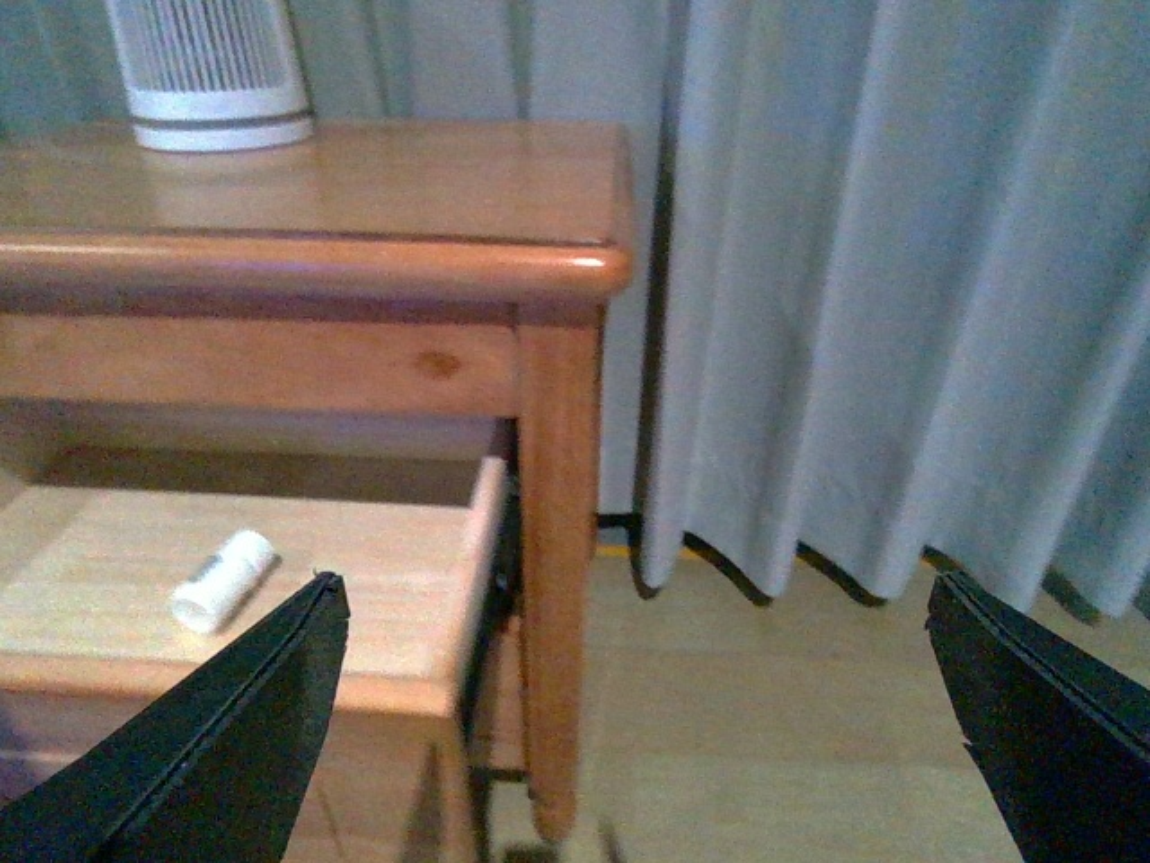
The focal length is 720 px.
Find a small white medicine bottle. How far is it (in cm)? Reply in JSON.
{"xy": [225, 579], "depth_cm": 38.2}
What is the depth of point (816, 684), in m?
0.76
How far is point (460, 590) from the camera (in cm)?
32.1
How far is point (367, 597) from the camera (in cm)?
40.5
